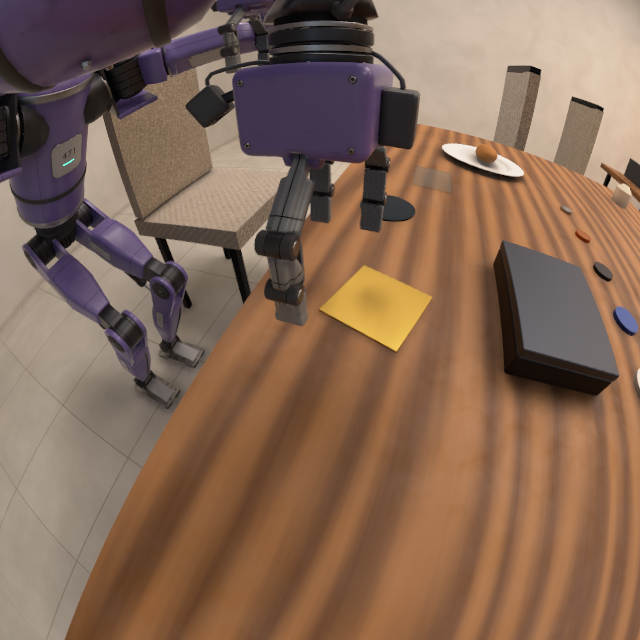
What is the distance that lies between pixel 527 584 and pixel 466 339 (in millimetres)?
237

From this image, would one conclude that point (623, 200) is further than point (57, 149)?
Yes

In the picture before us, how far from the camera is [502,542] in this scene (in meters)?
0.15

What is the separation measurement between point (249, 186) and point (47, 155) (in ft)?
2.62

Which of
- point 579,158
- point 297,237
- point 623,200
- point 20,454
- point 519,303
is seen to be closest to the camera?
point 297,237

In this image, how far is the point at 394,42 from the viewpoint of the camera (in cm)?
219.1

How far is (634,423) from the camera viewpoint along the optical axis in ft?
0.63

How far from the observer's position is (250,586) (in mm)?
143

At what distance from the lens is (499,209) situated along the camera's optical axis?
1.558 ft

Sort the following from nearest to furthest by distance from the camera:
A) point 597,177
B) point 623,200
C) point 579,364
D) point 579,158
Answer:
1. point 579,364
2. point 623,200
3. point 579,158
4. point 597,177

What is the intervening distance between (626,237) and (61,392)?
218.8 cm

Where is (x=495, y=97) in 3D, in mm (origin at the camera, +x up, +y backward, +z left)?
(2418, -2250, -1908)

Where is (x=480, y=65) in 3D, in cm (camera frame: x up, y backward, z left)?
(268.8, -205.0, -169.5)

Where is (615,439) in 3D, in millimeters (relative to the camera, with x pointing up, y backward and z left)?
(-123, -186, -305)

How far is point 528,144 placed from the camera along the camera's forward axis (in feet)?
8.08

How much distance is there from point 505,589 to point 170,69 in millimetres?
963

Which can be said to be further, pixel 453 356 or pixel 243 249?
pixel 243 249

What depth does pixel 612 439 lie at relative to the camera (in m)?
0.19

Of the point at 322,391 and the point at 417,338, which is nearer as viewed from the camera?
the point at 322,391

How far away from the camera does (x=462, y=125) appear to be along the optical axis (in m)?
2.65

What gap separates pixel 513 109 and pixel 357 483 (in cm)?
160.0

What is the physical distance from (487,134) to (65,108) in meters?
3.72

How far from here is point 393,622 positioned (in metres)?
0.12
